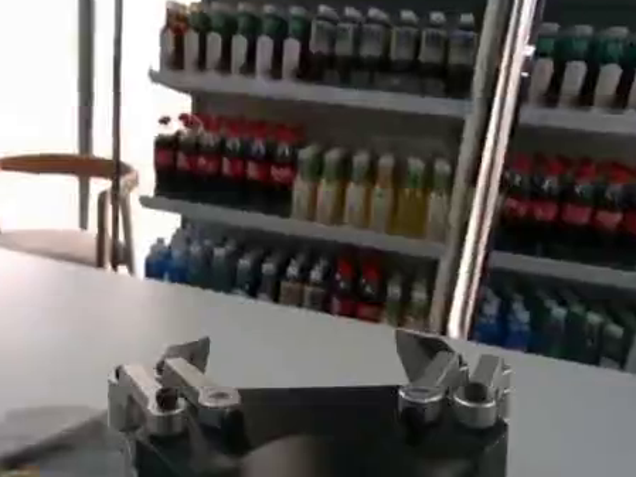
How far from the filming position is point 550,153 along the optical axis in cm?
140.5

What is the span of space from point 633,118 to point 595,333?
52.0cm

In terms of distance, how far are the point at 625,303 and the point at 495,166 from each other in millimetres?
624

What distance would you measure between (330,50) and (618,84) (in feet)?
2.275

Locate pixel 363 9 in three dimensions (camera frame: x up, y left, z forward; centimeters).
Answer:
(68.9, -13.5, 142.8)

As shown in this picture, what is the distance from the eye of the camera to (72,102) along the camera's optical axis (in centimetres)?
205.6

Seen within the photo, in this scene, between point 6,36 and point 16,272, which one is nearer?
point 16,272

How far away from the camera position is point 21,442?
0.931ft

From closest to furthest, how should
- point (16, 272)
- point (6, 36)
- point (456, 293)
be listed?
point (16, 272), point (456, 293), point (6, 36)

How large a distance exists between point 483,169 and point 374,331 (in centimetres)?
68.3

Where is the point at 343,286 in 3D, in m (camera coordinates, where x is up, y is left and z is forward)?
(-0.132, -0.068, 1.285)

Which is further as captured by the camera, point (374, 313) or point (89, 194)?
point (89, 194)

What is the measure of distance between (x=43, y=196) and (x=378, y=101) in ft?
5.699

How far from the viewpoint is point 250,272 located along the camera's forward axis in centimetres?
135.1

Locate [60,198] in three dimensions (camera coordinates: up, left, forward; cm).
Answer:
(18.6, 121.0, 213.6)

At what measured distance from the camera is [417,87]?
1.237 m

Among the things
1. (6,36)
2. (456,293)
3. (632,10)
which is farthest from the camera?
(6,36)

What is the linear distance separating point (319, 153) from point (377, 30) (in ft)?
1.121

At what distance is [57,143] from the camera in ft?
6.943

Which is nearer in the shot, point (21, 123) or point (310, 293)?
point (310, 293)

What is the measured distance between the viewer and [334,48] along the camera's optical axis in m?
1.229

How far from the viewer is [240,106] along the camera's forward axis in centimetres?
158.6

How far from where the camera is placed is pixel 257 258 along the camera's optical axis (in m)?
1.404
